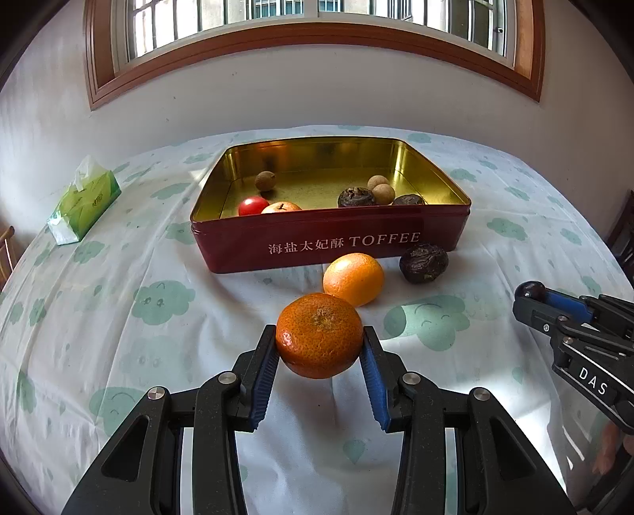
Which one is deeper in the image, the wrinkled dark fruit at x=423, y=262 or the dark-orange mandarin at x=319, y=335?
Looks like the wrinkled dark fruit.

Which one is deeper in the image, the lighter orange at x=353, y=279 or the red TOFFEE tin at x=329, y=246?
Looks like the red TOFFEE tin.

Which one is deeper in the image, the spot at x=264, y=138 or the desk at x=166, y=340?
Looks like the spot at x=264, y=138.

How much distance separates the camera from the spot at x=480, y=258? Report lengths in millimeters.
That's 203 mm.

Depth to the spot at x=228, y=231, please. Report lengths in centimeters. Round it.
Close to 16 cm.

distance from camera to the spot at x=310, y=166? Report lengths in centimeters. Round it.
Looks like 31 cm.

